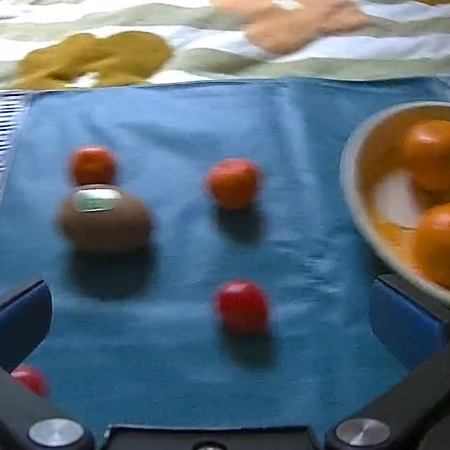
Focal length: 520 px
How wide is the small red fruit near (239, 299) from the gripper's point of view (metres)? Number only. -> 0.031
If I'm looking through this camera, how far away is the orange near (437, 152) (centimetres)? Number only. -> 35.4
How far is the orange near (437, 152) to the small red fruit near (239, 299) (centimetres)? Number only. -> 18.1
